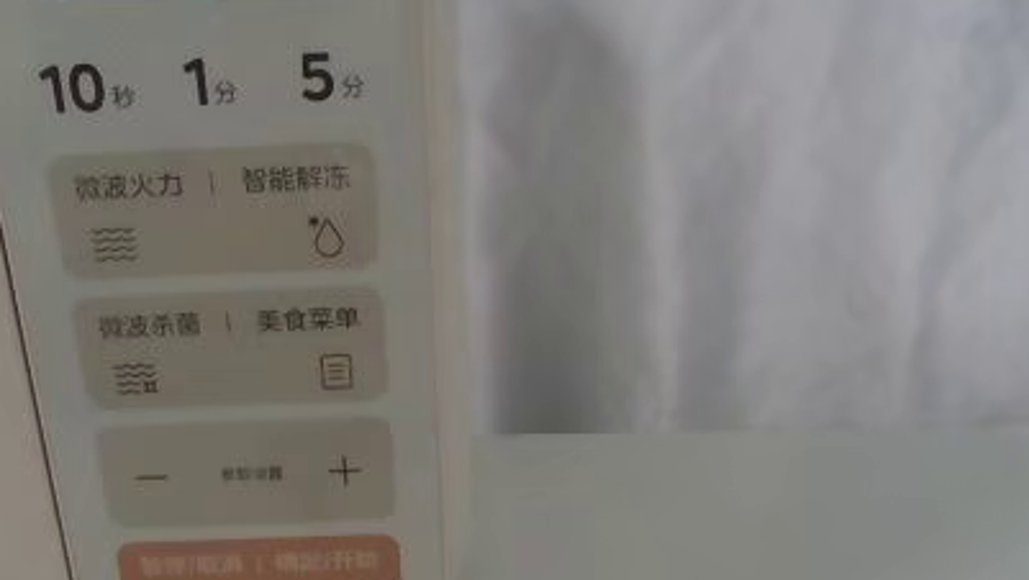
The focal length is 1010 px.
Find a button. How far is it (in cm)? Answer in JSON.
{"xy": [314, 470], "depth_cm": 20.4}
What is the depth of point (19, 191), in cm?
18.2
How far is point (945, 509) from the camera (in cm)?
40.9
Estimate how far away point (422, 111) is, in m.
0.177
